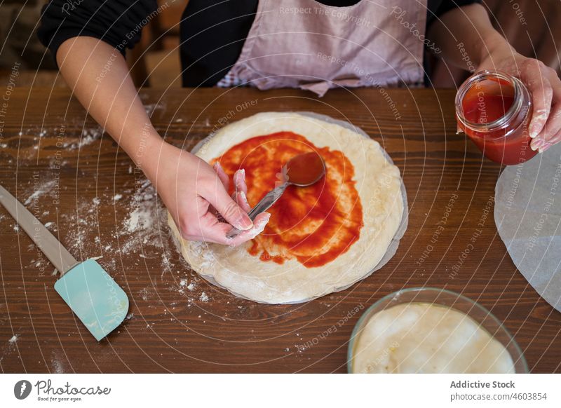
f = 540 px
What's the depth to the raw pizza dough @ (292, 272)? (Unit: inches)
24.6 in
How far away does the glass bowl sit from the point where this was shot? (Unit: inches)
22.8 in
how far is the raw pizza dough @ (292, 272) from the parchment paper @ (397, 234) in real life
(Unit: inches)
5.3 in
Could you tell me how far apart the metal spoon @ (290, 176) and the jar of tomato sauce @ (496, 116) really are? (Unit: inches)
9.8 in
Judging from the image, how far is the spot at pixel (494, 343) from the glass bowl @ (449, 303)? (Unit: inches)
2.3 in
